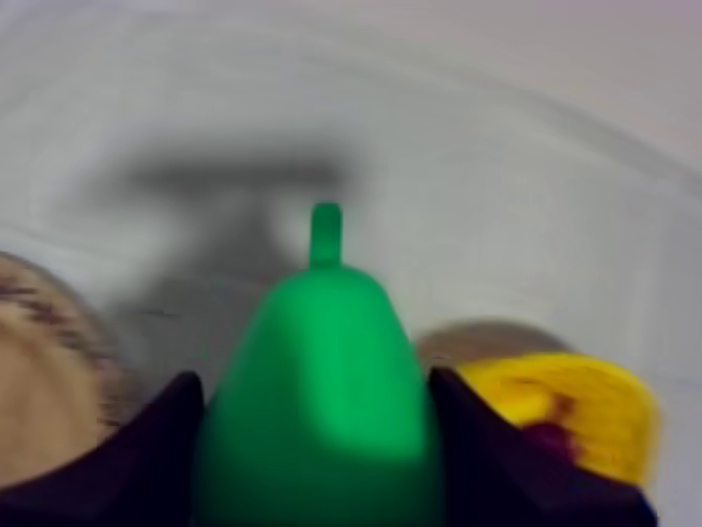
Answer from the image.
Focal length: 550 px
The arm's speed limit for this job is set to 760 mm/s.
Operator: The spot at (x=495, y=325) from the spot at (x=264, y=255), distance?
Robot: 7.3 in
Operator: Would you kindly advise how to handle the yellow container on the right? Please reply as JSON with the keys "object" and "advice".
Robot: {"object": "yellow container", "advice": "Move it gently and keep it upright so its contents do not spill."}
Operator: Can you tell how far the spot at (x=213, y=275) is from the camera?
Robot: 14.6 in
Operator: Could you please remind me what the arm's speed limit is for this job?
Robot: 760 mm/s
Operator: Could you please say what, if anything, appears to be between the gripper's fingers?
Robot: A smooth green object with a narrow tip appears to be between the dark gripper fingers.
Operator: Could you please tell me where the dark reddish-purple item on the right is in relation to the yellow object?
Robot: The dark reddish-purple item is inside the yellow container.
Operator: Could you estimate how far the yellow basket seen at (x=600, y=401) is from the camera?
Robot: 14.2 in
